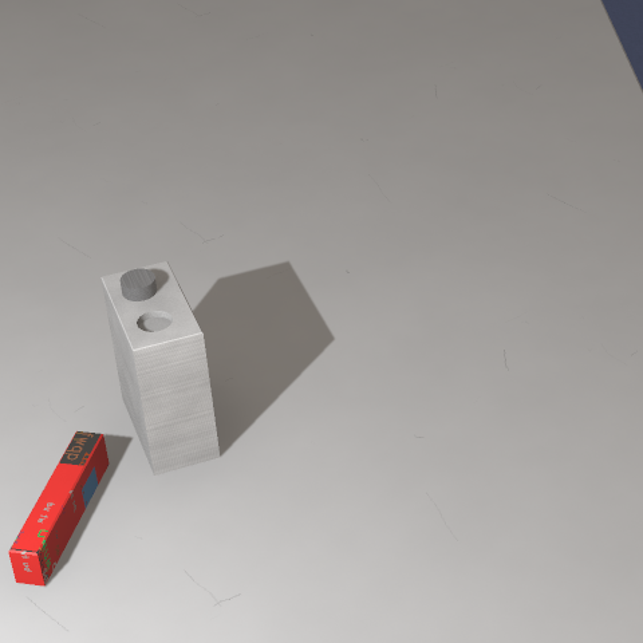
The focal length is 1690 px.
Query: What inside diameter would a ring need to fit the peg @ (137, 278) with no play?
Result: 1.7 cm.
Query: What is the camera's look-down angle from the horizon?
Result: 37°.
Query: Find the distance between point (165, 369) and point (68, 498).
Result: 7.5 cm.
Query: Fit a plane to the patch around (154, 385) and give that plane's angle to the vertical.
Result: 0°.
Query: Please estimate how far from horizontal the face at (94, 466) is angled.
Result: 89°.
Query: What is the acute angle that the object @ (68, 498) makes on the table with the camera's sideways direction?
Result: 76°.
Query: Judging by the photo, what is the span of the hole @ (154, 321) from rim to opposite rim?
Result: 1.7 cm.
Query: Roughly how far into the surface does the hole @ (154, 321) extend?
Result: 0.4 cm.
